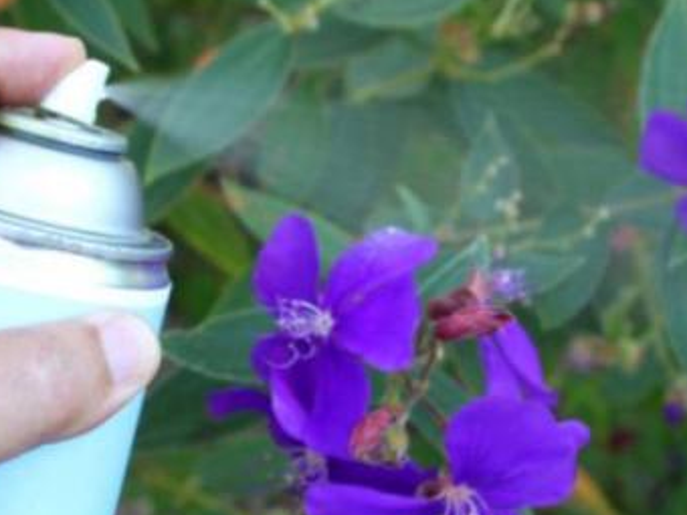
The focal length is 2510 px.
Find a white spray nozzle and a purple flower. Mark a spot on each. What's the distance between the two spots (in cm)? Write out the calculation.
White spray nozzle: at (79, 91), depth ≈ 65.8 cm
Purple flower: at (465, 493), depth ≈ 65.7 cm
Difference in the image plane ≈ 14.6 cm
Depth difference = 65.8 − 65.7 = 0.1 cm
Distance = √(difference in the image plane² + depth difference²) = √(14.6² + 0.1²) = 14.6 cm
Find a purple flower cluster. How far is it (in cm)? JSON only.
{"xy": [364, 443], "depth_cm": 64.9}
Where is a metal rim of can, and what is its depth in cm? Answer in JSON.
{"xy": [41, 231], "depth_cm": 61.6}
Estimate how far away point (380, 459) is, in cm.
66.0
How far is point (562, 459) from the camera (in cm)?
64.9
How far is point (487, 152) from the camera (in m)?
0.846
